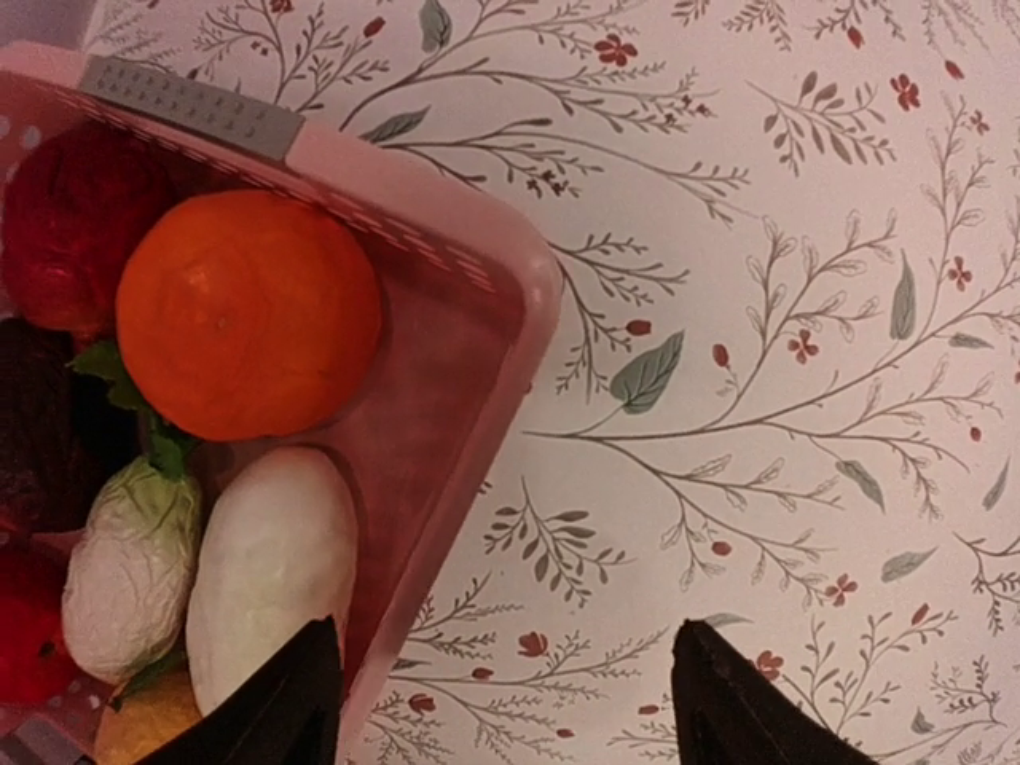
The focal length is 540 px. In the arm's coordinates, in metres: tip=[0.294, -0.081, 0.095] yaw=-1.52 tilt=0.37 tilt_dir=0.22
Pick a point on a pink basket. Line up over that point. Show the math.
Pink basket: at (486, 330)
Where the gripper would land: (524, 502)
Offset right in the image ≈ -0.013 m
Offset up in the image ≈ 0.060 m
Image right, in the arm's axes = (cos(yaw), sin(yaw)) = (cos(-1.52), sin(-1.52)) = (0.051, -0.999)
Image up, in the arm's axes = (-sin(yaw), cos(yaw)) = (0.999, 0.051)
Move = offset right × image right + offset up × image up = -0.013 × (0.051, -0.999) + 0.060 × (0.999, 0.051) = (0.059, 0.016) m
Goal = tip + move = (0.294, -0.081) + (0.059, 0.016) = (0.353, -0.065) m
Length of the move = √(0.059² + 0.016²) = 0.061 m
Lined up to begin with (within 0.02 m)? 0.061 ≥ 0.02, so no
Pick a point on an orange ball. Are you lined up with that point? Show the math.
Orange ball: at (249, 303)
Where the gripper would land: (524, 502)
Offset right in the image ≈ -0.068 m
Offset up in the image ≈ 0.068 m
Image right, in the arm's axes = (cos(yaw), sin(yaw)) = (cos(-1.52), sin(-1.52)) = (0.051, -0.999)
Image up, in the arm's axes = (-sin(yaw), cos(yaw)) = (0.999, 0.051)
Move = offset right × image right + offset up × image up = -0.068 × (0.051, -0.999) + 0.068 × (0.999, 0.051) = (0.064, 0.071) m
Goal = tip + move = (0.294, -0.081) + (0.064, 0.071) = (0.358, -0.010) m
Length of the move = √(0.064² + 0.071²) = 0.096 m
Lined up (within 0.02 m)? 0.096 ≥ 0.02, so no
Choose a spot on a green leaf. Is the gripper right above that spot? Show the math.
Green leaf: at (639, 383)
Where the gripper would land: (524, 502)
Offset right in the image ≈ 0.039 m
Offset up in the image ≈ 0.042 m
Image right, in the arm's axes = (cos(yaw), sin(yaw)) = (cos(-1.52), sin(-1.52)) = (0.051, -0.999)
Image up, in the arm's axes = (-sin(yaw), cos(yaw)) = (0.999, 0.051)
Move = offset right × image right + offset up × image up = 0.039 × (0.051, -0.999) + 0.042 × (0.999, 0.051) = (0.044, -0.037) m
Goal = tip + move = (0.294, -0.081) + (0.044, -0.037) = (0.338, -0.118) m
Length of the move = √(0.044² + (-0.037)²) = 0.057 m
Lined up (within 0.02 m)? 0.057 ≥ 0.02, so no
